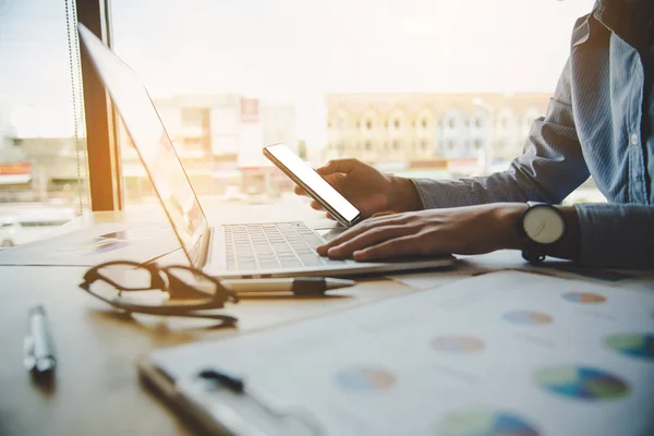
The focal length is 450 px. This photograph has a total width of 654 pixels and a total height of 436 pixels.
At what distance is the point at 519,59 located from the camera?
103 inches

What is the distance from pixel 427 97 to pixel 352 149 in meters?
1.26

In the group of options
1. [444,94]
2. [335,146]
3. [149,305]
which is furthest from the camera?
[335,146]

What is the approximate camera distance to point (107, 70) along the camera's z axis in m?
0.48

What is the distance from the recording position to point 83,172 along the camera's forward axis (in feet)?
5.11

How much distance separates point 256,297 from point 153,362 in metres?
0.19

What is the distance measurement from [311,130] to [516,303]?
2.26 m

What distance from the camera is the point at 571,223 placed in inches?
23.5

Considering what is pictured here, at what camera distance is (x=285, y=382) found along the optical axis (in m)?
0.25

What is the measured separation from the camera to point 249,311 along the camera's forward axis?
1.41 feet

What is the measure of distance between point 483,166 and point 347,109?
4.65 ft

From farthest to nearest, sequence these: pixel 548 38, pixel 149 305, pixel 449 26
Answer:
pixel 449 26
pixel 548 38
pixel 149 305

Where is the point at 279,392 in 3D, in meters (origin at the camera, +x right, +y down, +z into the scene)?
(-0.03, 0.10, 0.24)

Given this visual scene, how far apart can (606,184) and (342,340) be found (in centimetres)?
87

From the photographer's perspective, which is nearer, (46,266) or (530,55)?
(46,266)

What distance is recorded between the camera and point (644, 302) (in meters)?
0.40

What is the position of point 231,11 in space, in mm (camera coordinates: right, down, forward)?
(-504, -1092, 2359)

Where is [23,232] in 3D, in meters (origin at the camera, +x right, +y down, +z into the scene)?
(-1.00, 0.05, 1.47)

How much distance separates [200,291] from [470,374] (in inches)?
9.6

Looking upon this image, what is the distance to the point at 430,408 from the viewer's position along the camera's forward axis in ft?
0.75

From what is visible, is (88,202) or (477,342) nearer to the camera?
(477,342)

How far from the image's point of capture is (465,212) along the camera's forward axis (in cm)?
64

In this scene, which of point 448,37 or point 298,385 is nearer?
point 298,385
